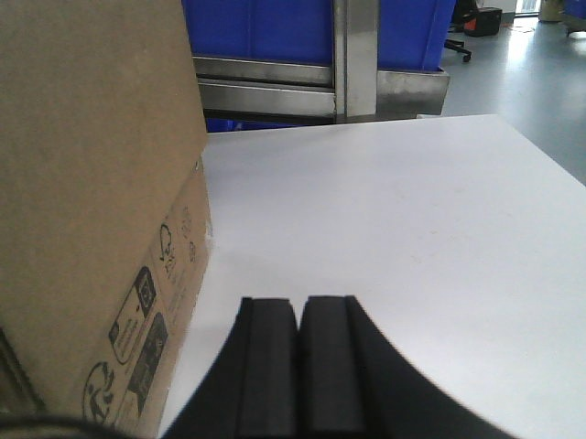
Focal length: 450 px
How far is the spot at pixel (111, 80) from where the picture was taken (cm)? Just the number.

20.9

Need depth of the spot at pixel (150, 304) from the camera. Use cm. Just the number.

25.9

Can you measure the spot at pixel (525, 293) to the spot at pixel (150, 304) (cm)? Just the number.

28.9

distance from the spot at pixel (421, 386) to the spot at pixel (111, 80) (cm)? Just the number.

19.2

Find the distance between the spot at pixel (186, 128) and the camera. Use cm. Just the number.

32.3

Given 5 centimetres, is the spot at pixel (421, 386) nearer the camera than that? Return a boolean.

false

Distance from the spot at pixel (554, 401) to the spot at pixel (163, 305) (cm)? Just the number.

25.2

